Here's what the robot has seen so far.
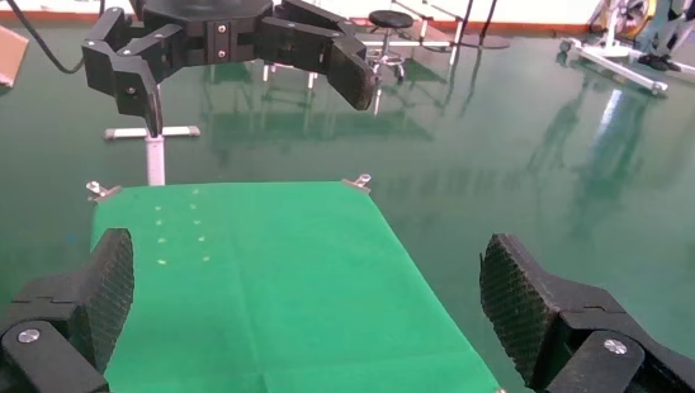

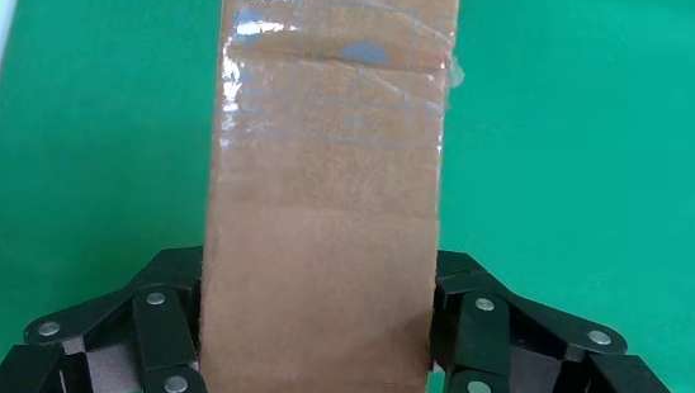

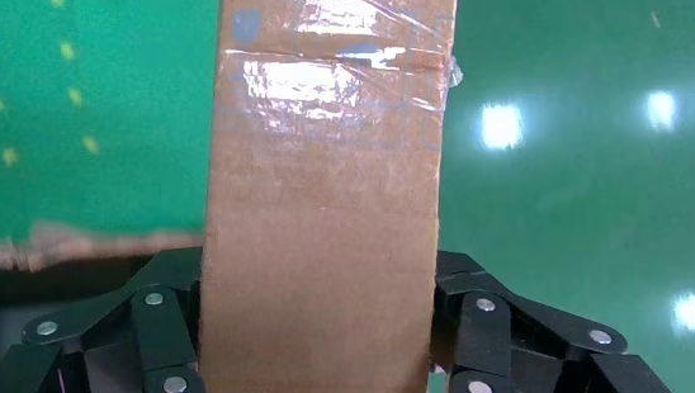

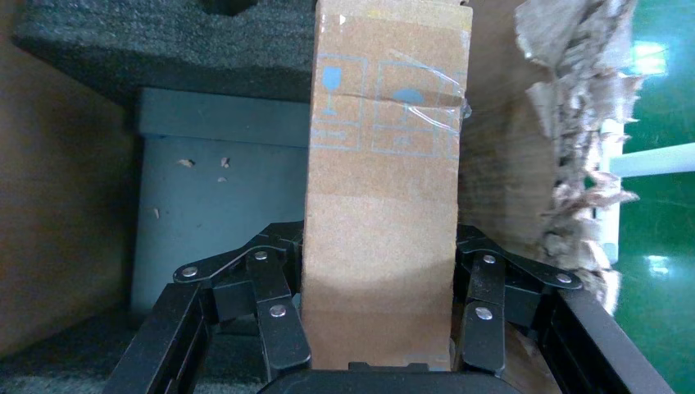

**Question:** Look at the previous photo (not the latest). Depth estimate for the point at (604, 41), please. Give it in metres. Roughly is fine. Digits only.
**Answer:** 0.82

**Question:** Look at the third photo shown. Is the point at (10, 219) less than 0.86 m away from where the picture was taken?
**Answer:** Yes.

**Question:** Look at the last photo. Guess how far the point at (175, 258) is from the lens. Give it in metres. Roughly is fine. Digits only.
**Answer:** 0.31

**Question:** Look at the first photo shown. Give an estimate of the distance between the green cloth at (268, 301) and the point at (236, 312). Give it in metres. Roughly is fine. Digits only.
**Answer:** 0.06

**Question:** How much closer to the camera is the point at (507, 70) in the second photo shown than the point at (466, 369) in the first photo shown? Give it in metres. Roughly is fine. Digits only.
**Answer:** 0.40

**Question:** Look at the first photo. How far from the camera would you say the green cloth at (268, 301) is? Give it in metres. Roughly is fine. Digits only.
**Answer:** 0.89

